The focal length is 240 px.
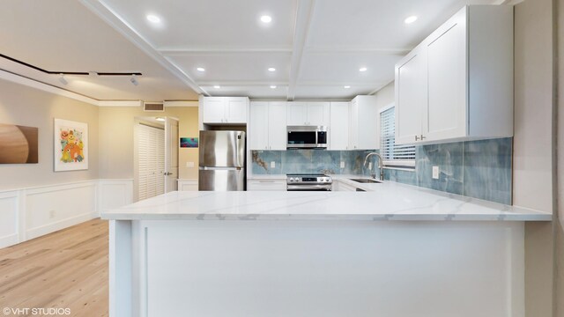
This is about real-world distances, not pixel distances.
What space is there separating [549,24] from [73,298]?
4024 millimetres

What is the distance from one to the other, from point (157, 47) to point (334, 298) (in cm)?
284

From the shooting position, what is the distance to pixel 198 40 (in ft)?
8.00

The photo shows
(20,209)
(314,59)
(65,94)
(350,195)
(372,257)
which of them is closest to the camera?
(372,257)

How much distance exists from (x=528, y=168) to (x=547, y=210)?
246mm

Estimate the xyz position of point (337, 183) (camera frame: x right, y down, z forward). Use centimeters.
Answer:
(92, 41, 397)

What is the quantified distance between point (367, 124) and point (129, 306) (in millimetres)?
3852

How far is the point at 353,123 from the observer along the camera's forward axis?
430 cm

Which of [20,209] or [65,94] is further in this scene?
[65,94]

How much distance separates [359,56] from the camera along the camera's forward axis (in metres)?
2.73

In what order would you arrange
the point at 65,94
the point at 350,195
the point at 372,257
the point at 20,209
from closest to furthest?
the point at 372,257
the point at 350,195
the point at 20,209
the point at 65,94

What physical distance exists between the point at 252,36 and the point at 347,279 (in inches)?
87.9

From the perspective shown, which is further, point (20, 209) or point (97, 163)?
point (97, 163)

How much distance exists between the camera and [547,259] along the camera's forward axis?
1328 mm

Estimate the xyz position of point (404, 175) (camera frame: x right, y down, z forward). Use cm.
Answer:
(156, 22, 307)

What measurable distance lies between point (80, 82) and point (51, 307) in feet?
10.7

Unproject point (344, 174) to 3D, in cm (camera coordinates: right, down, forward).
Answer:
(121, 32, 470)

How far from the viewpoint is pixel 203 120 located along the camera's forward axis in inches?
167

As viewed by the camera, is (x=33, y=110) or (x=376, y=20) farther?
(x=33, y=110)

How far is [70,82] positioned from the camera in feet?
12.4

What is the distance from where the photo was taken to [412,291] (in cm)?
146

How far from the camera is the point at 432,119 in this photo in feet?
6.04

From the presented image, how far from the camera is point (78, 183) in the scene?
14.9 feet
